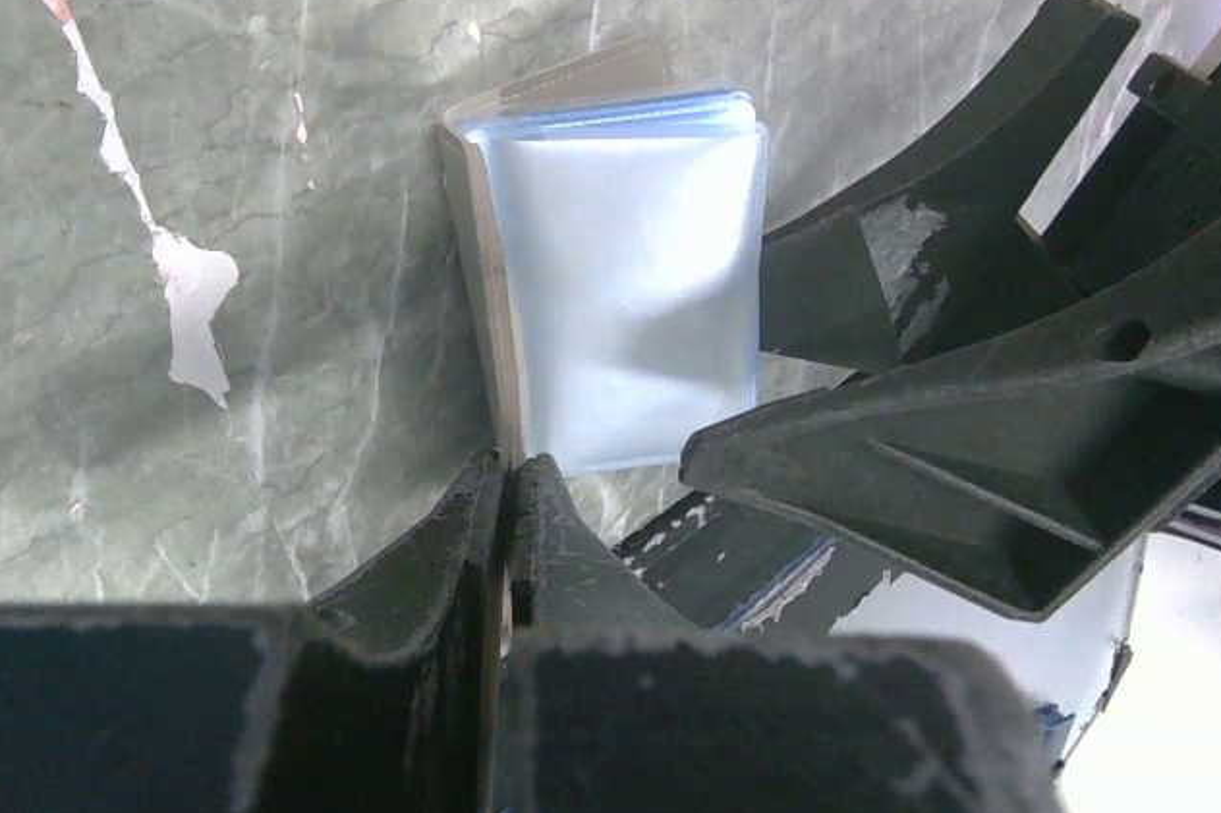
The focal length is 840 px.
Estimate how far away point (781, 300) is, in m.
0.212
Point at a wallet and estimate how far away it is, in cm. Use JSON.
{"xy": [603, 161], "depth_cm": 17.3}
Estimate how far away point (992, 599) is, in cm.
17.0
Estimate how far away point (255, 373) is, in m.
0.183
